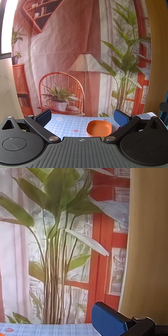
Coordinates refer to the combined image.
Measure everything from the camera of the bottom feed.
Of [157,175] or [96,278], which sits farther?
[96,278]

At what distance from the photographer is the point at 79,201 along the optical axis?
2.029 ft

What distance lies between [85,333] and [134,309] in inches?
8.32

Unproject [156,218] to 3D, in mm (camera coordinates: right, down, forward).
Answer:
(222, -96, 639)

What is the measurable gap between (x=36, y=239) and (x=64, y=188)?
17.2cm

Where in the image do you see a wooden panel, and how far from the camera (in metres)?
[157, 193], 0.615 metres

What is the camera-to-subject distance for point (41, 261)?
0.67 m

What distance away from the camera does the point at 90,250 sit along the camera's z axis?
0.66 metres

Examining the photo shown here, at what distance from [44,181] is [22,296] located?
380 mm

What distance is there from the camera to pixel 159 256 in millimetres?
681

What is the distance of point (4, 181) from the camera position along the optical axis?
1.934ft

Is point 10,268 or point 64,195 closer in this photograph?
point 64,195

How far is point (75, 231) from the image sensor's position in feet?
2.11

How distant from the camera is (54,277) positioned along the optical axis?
2.261 ft

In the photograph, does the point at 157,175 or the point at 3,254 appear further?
the point at 3,254

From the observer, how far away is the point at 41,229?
2.102 feet

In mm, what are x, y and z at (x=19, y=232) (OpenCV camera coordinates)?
(-192, -58, 641)

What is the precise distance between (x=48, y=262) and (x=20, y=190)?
23.1 centimetres
